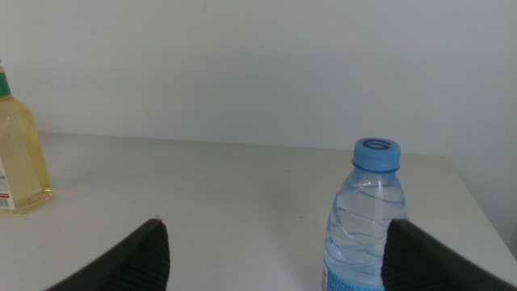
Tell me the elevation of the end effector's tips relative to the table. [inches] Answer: The tips are 7.2 inches up.
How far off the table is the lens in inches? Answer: It's 10.2 inches up.
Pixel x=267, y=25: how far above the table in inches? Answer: Its height is 8.3 inches.
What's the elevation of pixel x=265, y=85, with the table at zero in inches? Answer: It's 4.5 inches up.
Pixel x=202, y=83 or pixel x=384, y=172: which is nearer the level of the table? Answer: It's pixel x=202, y=83.
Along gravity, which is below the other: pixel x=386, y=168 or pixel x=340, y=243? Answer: Pixel x=340, y=243 is lower.
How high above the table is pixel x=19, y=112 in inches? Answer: It's 5.1 inches up.
